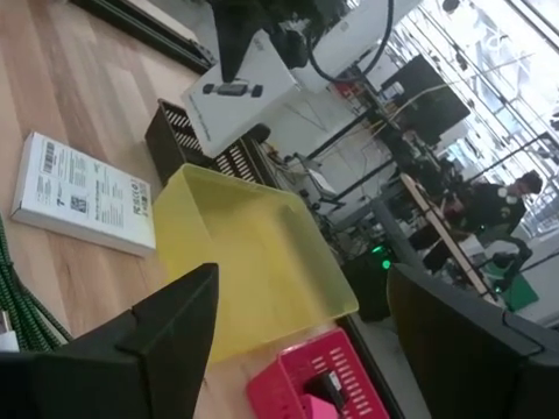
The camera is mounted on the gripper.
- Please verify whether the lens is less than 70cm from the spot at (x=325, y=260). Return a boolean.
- true
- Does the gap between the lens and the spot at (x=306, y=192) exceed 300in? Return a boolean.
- false
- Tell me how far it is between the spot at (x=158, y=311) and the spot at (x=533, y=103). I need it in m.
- approx. 4.060m
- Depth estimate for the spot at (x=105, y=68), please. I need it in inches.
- approx. 19.0in
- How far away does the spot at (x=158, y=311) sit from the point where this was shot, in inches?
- approx. 2.9in
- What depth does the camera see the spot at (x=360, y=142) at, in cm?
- approx. 338.4cm
